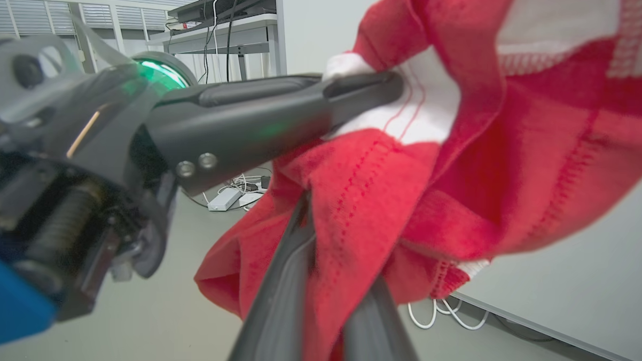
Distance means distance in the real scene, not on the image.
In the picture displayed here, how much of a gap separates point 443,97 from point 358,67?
29mm

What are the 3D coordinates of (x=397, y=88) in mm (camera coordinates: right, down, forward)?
(25, -30, 86)

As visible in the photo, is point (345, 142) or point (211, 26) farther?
point (211, 26)

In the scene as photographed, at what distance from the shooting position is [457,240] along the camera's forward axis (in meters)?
0.072

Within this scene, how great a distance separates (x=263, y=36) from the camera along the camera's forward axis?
1.023 m

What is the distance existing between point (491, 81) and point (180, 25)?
1527mm

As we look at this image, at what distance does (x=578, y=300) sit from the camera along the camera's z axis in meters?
0.493

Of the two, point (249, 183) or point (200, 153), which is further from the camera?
point (249, 183)

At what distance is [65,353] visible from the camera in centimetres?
60.9

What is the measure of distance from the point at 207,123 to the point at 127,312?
0.920 meters

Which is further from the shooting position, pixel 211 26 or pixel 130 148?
pixel 211 26

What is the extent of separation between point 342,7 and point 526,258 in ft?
2.273

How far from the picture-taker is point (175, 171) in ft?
0.239

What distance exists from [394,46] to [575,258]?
2.115 ft

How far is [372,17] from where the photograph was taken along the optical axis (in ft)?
0.263

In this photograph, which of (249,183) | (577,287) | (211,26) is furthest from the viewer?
(249,183)

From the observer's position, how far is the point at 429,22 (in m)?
0.071

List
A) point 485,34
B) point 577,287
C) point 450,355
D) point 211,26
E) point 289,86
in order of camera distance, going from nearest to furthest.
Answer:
point 485,34 < point 289,86 < point 577,287 < point 450,355 < point 211,26

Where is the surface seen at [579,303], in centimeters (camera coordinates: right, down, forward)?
(52.6, 25.1, 49.3)

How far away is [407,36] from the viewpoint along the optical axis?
0.077 meters

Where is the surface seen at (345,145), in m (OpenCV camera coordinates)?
(0.007, -0.011, 0.079)

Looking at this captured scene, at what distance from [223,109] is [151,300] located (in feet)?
3.004

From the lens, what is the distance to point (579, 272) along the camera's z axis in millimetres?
478
